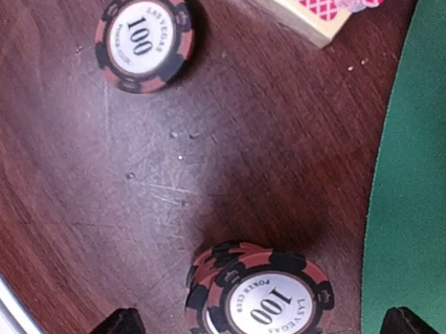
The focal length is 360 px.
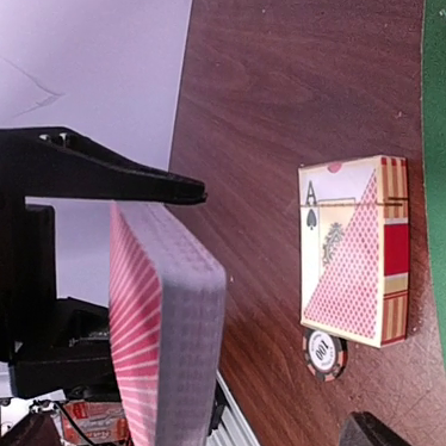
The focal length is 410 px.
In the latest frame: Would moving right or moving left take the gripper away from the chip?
left

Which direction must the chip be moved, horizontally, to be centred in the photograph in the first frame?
right

